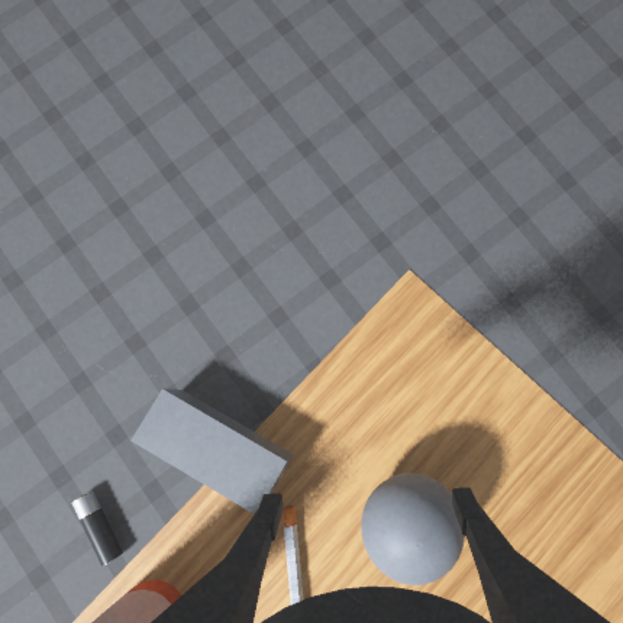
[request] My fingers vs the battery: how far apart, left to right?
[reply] 18.8 cm to the left
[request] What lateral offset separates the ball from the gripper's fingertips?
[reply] 2.7 cm to the right
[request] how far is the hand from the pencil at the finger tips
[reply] 14.4 cm
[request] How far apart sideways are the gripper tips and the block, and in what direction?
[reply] 10.3 cm to the left
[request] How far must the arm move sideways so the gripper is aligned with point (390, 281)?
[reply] 2.2 cm to the right
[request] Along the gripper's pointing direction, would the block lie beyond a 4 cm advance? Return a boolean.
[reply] true
